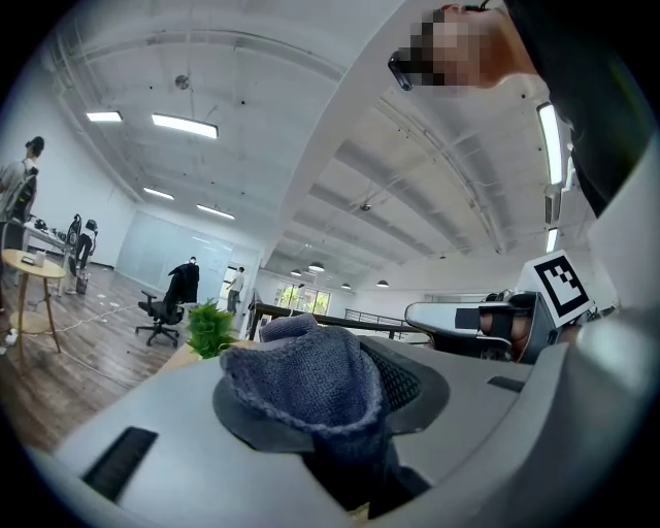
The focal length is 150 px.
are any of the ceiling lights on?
yes, several are
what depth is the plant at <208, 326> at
Maybe 43cm.
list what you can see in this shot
A blue-grey knitted item, a green plant, an office chair, a round wooden table, a black-and-white marker, ceiling lights and several people.
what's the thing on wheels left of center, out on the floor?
a black office chair
